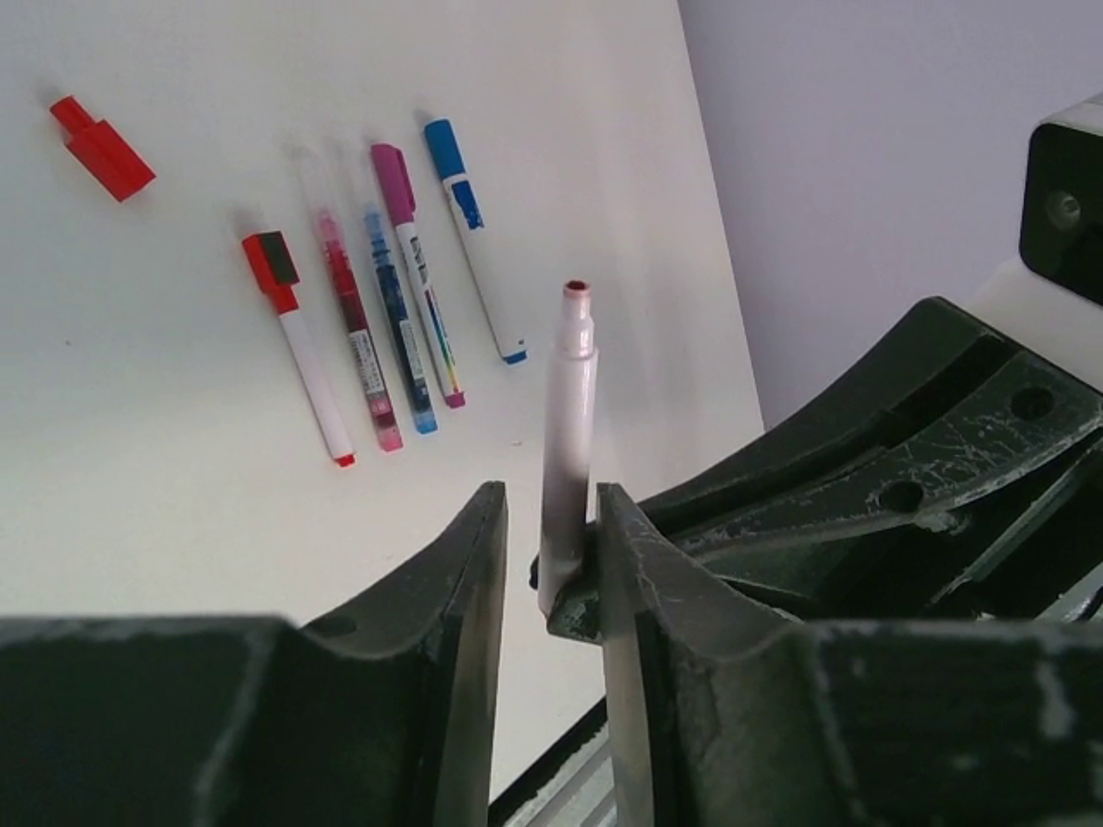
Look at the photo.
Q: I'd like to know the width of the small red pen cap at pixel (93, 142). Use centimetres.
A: 1.6 centimeters.
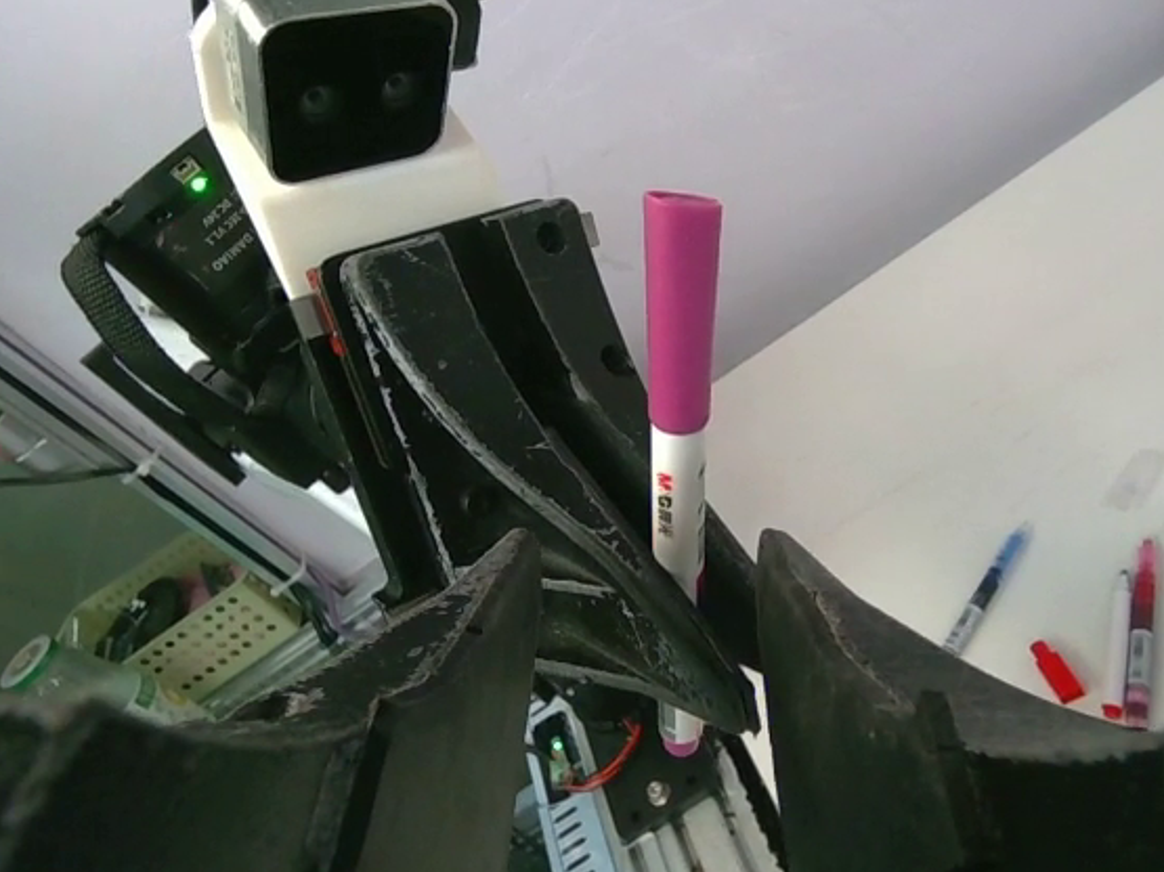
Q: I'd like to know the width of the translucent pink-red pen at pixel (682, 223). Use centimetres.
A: 1.0 centimeters.
